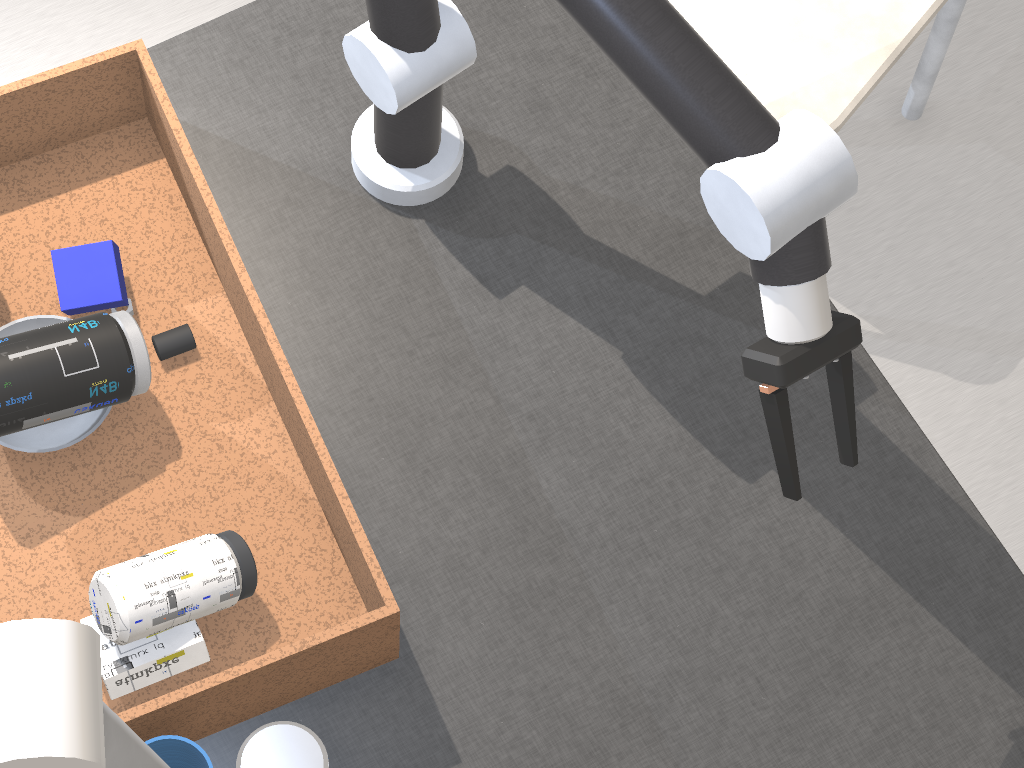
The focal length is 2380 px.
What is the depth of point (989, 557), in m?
2.125
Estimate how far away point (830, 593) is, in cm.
210.2
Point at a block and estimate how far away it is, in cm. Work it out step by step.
Position in the image: (89, 277)
Opposite edges: (56, 283), (122, 272)
Size in pixels = √((122 - 56)² + (283 - 272)²) = 67 px
Actual size ≈ 5.9 cm
Depth = focal length · actual size / size in pixels = 2380 · 5.9 / 67 = 209.6 cm
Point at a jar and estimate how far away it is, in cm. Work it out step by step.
Position in the image: (172, 586)
Opposite edges: (93, 613), (253, 559)
Size in pixels = √((253 - 93)² + (613 - 559)²) = 169 px
Actual size ≈ 14.1 cm
Depth = focal length · actual size / size in pixels = 2380 · 14.1 / 169 = 198.6 cm
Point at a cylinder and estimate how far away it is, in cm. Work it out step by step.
Position in the image: (173, 342)
Opposite edges: (155, 349), (192, 335)
Size in pixels = √((192 - 155)² + (349 - 335)²) = 40 px
Actual size ≈ 3.5 cm
Depth = focal length · actual size / size in pixels = 2380 · 3.5 / 40 = 208.2 cm
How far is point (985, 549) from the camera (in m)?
2.128
